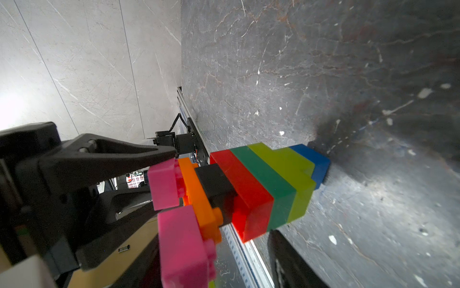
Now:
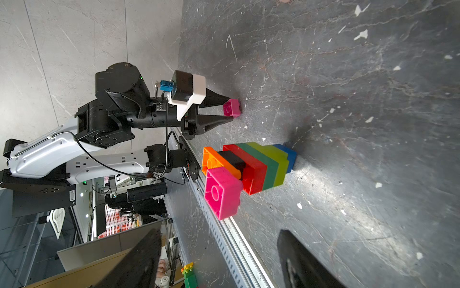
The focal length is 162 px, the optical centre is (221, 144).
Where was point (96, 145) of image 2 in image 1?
moved
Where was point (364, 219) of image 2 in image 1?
out of view
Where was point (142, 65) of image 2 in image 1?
[142, 36]
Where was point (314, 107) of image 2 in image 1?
[378, 86]
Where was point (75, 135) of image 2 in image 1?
moved
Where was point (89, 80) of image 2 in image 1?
[87, 59]
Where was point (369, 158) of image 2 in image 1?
out of view
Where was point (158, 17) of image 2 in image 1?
out of view
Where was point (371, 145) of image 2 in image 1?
out of view
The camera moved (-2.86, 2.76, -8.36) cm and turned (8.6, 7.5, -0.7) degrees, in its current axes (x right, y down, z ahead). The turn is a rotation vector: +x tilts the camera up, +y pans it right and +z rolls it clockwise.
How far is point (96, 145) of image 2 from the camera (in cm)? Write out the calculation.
In image 1: it moved, so can't triangulate
Depth ≈ 31.6 cm
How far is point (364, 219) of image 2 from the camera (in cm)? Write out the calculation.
In image 1: out of view, so can't triangulate
Depth ≈ 17.8 cm
